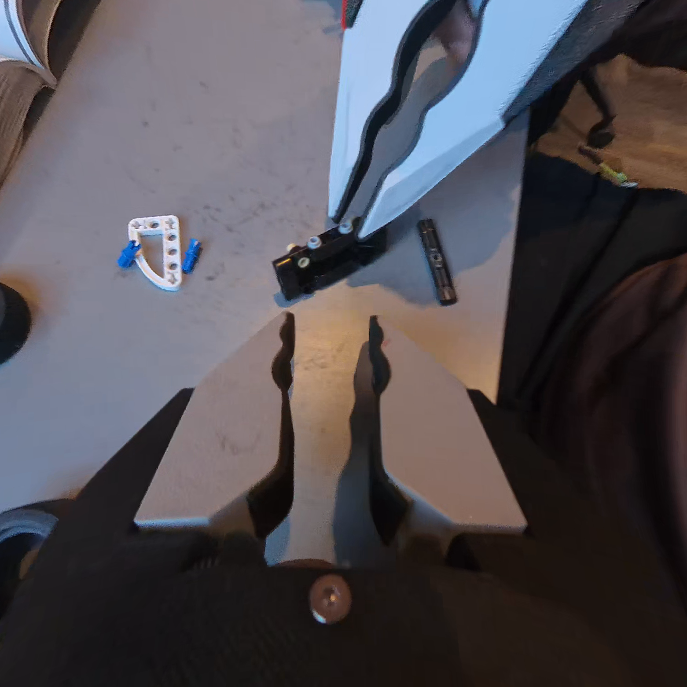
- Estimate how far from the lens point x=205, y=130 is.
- Around 19.8 centimetres.
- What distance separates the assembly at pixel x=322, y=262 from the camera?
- The assembly at pixel x=322, y=262 sits about 16.9 centimetres away.
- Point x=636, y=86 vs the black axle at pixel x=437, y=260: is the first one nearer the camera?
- No.
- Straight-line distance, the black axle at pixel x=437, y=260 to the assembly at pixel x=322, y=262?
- Roughly 5.9 centimetres in a straight line.
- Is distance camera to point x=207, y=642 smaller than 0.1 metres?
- Yes.
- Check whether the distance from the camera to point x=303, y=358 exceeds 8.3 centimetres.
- Yes.
